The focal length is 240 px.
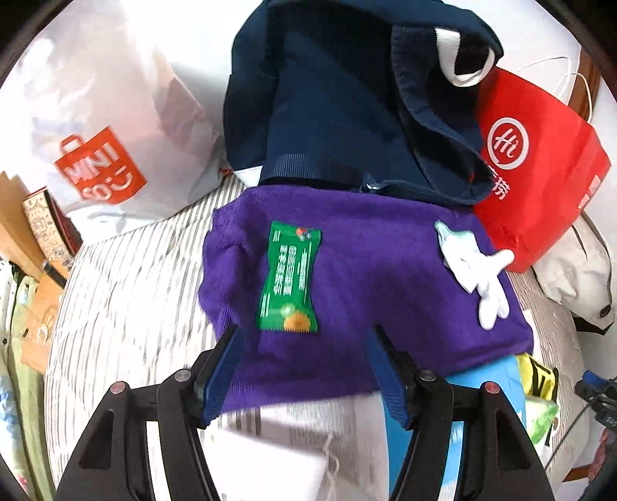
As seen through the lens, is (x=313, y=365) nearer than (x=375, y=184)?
Yes

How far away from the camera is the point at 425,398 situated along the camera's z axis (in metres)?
0.063

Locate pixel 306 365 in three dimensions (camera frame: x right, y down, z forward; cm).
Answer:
(0.1, 8.0, 18.4)

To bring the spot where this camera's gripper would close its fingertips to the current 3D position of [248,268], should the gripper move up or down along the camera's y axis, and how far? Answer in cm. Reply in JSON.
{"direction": "up", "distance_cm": 3.5}

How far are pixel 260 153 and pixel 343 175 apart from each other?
0.350 ft

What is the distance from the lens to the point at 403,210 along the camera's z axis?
0.907ft

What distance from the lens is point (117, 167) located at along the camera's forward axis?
0.157 m

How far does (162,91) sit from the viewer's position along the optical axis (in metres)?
0.147

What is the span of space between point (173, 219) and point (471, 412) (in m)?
0.335

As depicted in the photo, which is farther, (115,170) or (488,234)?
(488,234)

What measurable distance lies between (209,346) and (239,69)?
1.021 ft

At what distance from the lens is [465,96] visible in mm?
215

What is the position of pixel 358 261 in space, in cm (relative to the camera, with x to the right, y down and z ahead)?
(5.7, -0.7, 25.1)

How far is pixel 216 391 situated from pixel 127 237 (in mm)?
279

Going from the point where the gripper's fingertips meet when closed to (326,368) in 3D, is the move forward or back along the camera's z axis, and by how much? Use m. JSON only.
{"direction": "forward", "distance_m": 0.053}

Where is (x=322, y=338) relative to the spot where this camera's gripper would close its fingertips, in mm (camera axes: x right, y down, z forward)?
(16, 26, 69)

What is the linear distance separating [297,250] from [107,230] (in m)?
0.257

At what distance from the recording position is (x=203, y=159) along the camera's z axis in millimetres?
255

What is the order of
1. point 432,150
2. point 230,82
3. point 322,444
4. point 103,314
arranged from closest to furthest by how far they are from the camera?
point 322,444 → point 103,314 → point 230,82 → point 432,150

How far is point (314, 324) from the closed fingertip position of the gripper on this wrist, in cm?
7.4

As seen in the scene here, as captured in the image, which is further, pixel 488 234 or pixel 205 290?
pixel 488 234

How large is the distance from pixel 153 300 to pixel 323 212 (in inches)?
8.36

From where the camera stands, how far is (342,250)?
0.841 ft

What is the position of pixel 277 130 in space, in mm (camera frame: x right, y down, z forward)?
(-35, -176, 264)

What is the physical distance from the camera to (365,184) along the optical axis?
0.273m

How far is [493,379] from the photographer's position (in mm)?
130

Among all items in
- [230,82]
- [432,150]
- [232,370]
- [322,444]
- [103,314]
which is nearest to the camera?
[232,370]
